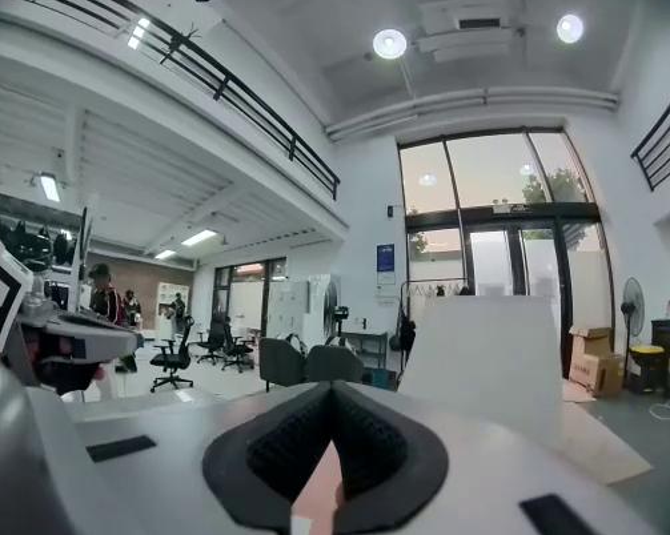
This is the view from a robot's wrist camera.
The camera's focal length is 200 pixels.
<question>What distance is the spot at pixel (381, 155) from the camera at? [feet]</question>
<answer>12.2 ft.</answer>
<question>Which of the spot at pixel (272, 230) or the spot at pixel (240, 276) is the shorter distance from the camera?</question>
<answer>The spot at pixel (272, 230).</answer>
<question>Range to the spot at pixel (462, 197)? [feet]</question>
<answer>10.1 ft.</answer>
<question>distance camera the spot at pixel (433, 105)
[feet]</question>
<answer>9.8 ft.</answer>
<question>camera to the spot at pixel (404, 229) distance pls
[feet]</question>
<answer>10.6 ft.</answer>
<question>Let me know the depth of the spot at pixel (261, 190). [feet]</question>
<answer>7.2 ft.</answer>
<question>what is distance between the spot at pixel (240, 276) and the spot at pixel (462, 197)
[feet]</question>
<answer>18.1 ft.</answer>
